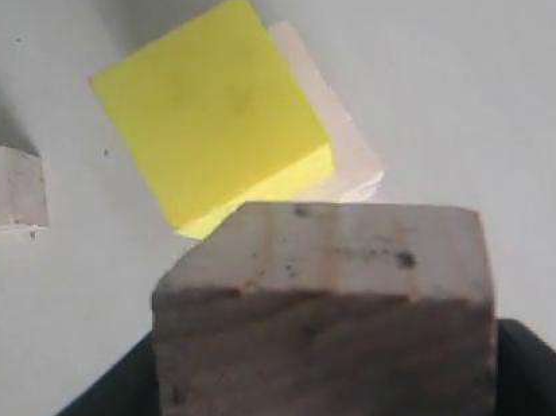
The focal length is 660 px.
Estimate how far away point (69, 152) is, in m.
0.36
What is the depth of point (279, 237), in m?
0.11
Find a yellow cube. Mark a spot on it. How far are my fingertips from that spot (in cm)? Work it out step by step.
Where the fingertips would meet: at (337, 371), depth ≈ 12.0 cm
Yellow cube: at (210, 111), depth ≈ 22.2 cm
Forward = object depth - fingertip depth = 22.2 - 12.0 = 10.2 cm
Right of the fingertips ≈ -4.1 cm
Down from the fingertips ≈ -5.9 cm
Distance = sqrt(forward^2 + right^2 + down^2) = sqrt(10.2^2 + (-4.1)^2 + (-5.9)^2) = 12.5 cm
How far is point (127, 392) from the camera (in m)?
0.09
